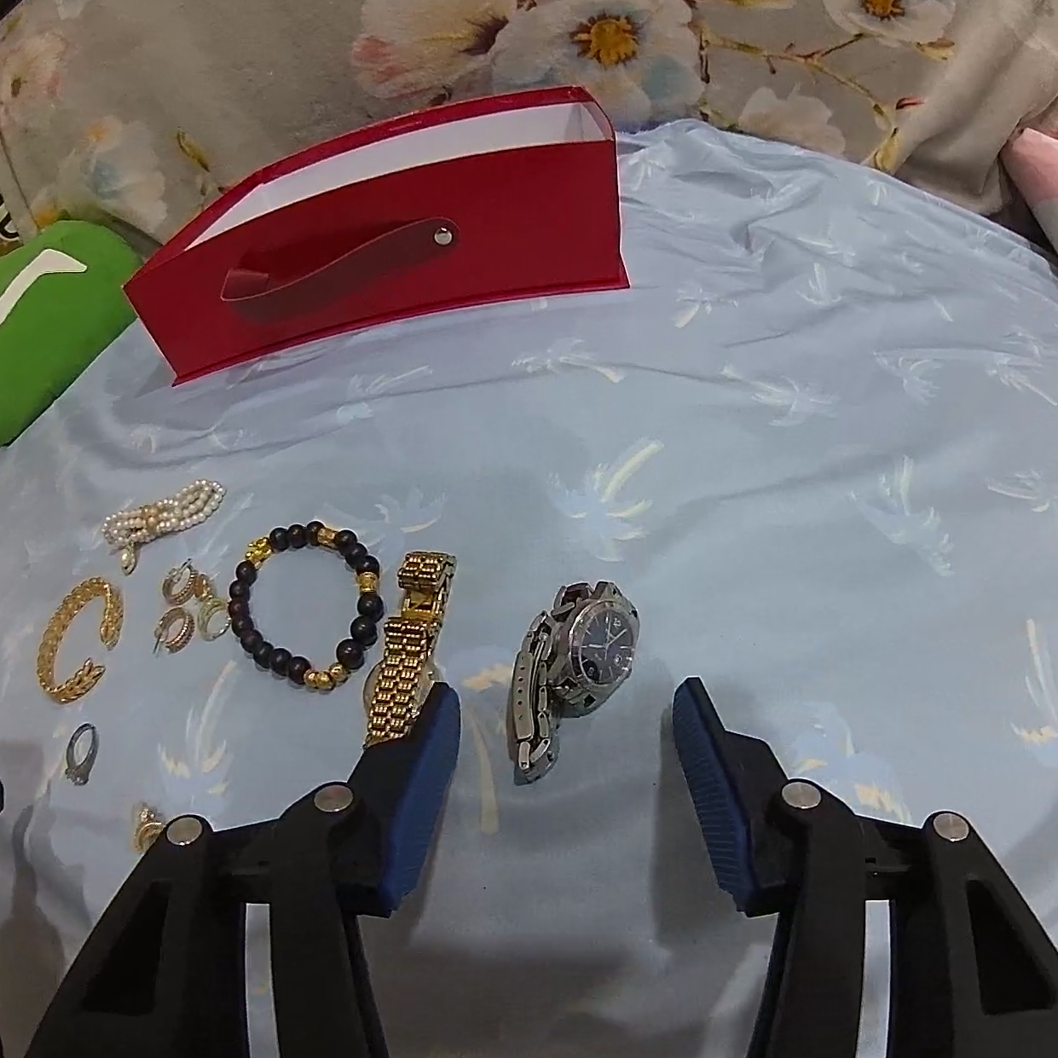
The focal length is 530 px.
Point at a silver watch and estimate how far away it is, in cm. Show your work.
Position in the image: (576, 652)
Edges: (507, 736), (624, 596)
Apparent size = sqrt((624 - 507)^2 + (736 - 596)^2) = 182 px
Physical size ≈ 4.5 cm
Depth = focal length * physical size / apparent size = 530 * 4.5 / 182 = 13.1 cm
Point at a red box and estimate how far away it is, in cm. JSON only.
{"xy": [477, 202], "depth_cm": 22.5}
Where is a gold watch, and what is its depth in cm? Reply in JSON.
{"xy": [401, 679], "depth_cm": 13.4}
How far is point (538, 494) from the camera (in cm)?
17.7
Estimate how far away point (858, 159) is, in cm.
40.6
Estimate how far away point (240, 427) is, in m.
0.231
